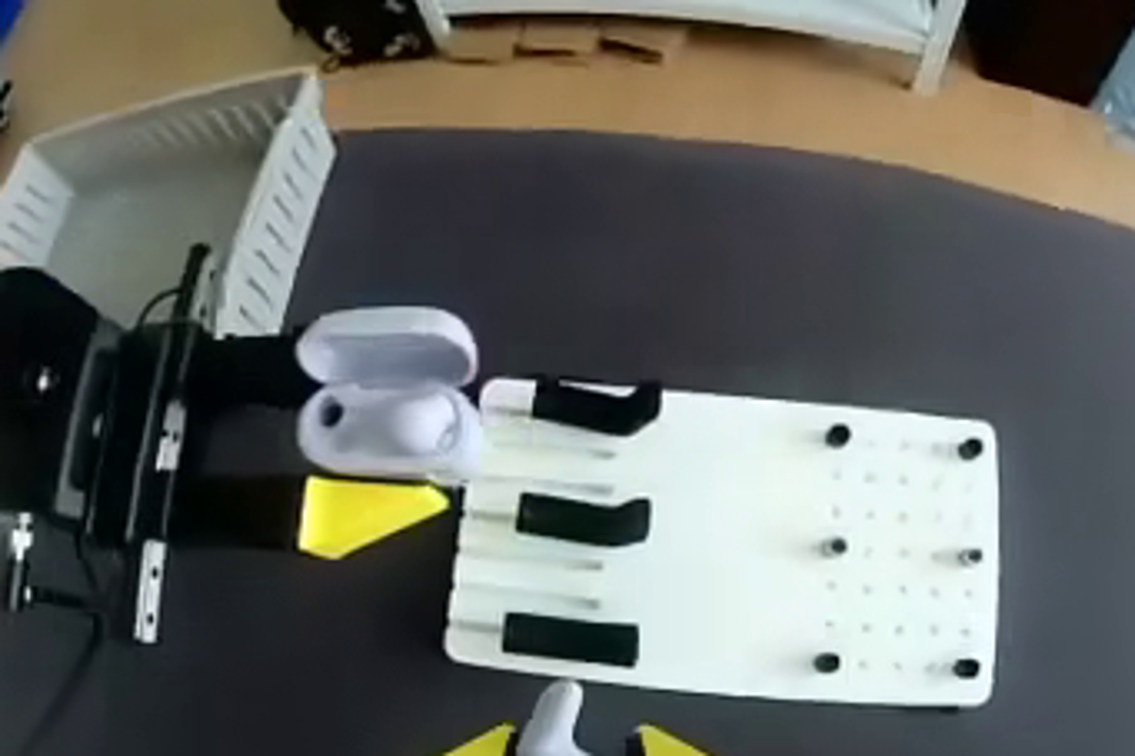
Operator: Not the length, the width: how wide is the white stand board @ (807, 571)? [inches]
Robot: approx. 6.1 in
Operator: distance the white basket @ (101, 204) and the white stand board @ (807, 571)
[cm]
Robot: approx. 64.6 cm
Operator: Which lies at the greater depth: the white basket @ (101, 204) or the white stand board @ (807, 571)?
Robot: the white basket
